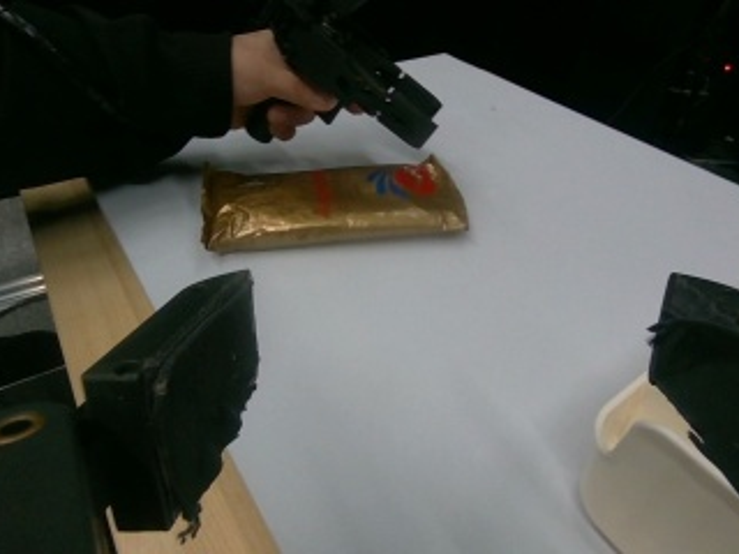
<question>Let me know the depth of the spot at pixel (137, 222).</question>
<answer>0.389 metres</answer>
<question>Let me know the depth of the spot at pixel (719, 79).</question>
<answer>1.662 metres</answer>
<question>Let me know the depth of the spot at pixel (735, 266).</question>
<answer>0.358 metres</answer>
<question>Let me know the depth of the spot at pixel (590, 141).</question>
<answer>0.513 metres</answer>
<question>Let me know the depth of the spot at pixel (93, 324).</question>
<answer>0.327 metres</answer>
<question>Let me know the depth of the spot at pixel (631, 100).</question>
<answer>1.444 metres</answer>
